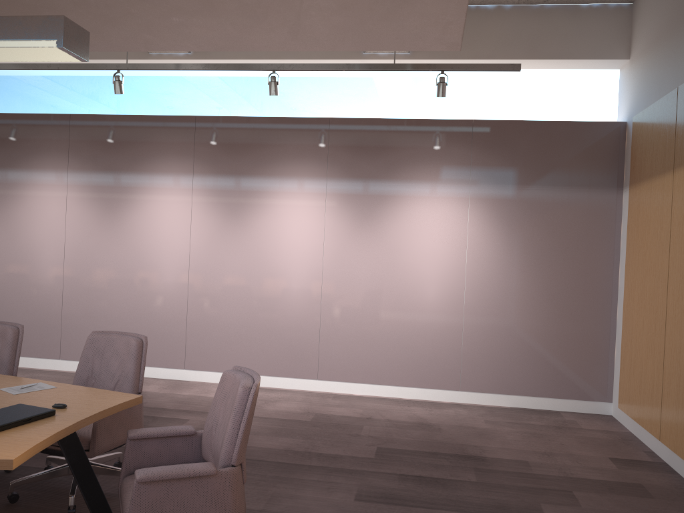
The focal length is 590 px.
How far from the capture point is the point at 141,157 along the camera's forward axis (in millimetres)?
6873

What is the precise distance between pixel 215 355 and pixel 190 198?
1817 millimetres

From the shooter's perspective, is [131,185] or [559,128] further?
[131,185]

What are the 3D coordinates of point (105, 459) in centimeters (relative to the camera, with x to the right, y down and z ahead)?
(-155, 133, 390)

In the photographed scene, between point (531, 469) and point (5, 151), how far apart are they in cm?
673

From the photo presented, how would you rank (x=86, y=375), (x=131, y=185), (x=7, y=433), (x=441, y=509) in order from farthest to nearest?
(x=131, y=185) > (x=86, y=375) > (x=441, y=509) > (x=7, y=433)

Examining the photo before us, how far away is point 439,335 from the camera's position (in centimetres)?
639

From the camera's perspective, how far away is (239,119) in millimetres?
6704

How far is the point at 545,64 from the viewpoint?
6386mm

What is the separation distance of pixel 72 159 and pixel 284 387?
12.0ft

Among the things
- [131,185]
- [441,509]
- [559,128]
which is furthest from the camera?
[131,185]

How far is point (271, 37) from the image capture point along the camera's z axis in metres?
4.29

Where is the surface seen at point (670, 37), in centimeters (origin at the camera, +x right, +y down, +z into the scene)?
(281, -188, 506)

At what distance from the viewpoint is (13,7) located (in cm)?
396

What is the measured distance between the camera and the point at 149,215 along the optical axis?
6.86m

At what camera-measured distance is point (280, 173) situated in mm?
6638

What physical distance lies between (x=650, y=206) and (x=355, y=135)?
9.88ft

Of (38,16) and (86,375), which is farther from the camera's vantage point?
(86,375)

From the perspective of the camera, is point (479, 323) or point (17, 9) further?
point (479, 323)

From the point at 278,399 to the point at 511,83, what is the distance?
427cm

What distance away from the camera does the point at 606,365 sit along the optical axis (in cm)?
615

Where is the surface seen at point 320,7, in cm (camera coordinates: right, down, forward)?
(-13, -157, 372)

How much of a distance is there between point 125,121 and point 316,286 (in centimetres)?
296
